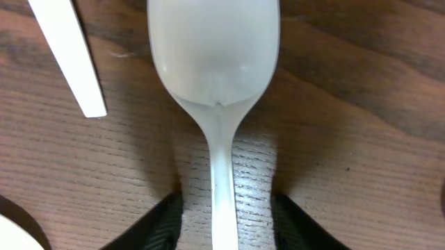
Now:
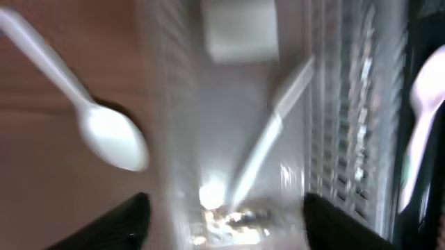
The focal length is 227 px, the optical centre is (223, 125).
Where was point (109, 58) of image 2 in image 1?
out of view
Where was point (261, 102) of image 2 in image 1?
out of view
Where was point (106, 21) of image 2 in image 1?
out of view
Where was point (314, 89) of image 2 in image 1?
out of view
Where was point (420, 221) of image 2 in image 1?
out of view
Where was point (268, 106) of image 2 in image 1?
out of view
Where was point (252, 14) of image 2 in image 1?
out of view
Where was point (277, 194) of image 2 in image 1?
out of view
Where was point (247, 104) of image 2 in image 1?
out of view
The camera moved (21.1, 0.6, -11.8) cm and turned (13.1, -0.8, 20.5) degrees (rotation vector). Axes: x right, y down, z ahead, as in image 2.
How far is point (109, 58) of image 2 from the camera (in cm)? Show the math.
In image 1: out of view, so can't triangulate
Estimated depth ≈ 19.3 cm
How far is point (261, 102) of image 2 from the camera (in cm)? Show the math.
In image 1: out of view, so can't triangulate
Estimated depth ≈ 20.8 cm
